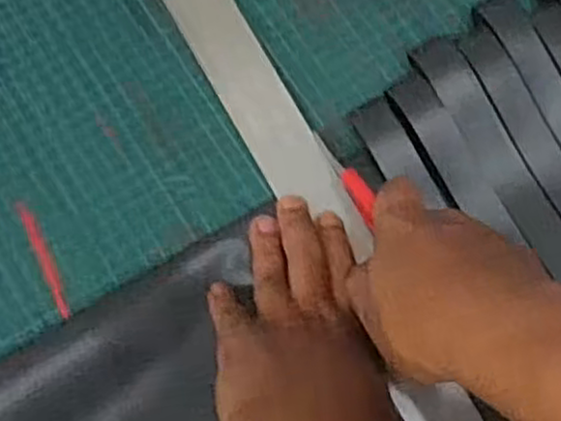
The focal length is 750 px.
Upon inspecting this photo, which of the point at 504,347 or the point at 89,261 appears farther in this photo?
the point at 89,261

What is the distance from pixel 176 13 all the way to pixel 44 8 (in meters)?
0.09

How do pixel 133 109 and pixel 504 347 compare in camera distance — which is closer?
pixel 504 347

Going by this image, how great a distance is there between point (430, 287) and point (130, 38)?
29.4 centimetres

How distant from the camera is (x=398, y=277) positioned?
318 mm

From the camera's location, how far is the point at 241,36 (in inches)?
18.85

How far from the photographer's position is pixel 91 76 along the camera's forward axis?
1.641 feet

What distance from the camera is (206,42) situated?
47.9 cm

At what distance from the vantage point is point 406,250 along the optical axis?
0.33 m

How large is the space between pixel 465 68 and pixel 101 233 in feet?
0.79

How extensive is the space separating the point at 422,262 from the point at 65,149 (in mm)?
267

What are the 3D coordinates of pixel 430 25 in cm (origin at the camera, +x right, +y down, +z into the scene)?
(9.6, -11.8, 47.4)

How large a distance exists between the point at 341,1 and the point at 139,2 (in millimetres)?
130

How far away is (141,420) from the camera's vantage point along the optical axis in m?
0.41

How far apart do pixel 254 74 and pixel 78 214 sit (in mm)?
135

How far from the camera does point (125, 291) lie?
0.46 metres

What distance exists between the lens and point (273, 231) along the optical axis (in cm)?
43.2

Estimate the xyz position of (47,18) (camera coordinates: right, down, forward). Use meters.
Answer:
(-0.145, -0.122, 0.515)

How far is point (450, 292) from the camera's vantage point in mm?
286

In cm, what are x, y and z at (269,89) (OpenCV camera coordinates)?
(-0.5, -7.4, 46.8)
